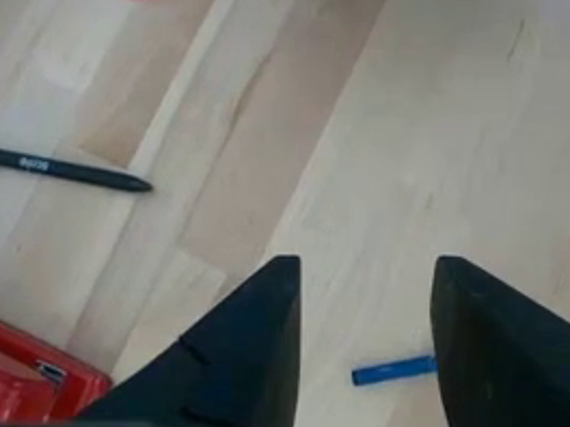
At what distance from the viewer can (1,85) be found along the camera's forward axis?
1.414 feet

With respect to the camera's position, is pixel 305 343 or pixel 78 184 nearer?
pixel 305 343

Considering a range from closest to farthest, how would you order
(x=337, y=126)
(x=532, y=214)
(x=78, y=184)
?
1. (x=532, y=214)
2. (x=337, y=126)
3. (x=78, y=184)

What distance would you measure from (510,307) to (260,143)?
1.018ft

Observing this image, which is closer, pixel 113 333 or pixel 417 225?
pixel 417 225

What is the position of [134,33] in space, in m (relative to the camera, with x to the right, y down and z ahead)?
(-0.090, -0.108, 0.417)

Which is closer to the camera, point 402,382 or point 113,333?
point 402,382

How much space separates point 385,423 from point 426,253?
87 millimetres

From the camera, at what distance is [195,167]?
0.394 metres

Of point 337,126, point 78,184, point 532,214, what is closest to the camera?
point 532,214

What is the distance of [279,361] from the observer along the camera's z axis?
3.12 inches

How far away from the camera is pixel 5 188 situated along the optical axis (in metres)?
0.419

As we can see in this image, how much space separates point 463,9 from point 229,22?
5.25 inches

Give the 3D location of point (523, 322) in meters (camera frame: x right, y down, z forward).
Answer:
(0.028, 0.013, 0.080)

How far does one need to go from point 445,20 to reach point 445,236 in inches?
4.70

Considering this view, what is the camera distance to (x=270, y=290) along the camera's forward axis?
0.302ft

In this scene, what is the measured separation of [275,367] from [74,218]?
13.82 inches

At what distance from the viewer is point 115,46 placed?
419 millimetres

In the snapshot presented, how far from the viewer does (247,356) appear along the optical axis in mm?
73

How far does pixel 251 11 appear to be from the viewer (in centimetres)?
40.2

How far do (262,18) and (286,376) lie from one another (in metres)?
0.343

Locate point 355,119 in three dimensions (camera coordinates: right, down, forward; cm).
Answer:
(3.8, -5.1, 37.8)

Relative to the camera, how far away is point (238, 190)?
38.6 cm
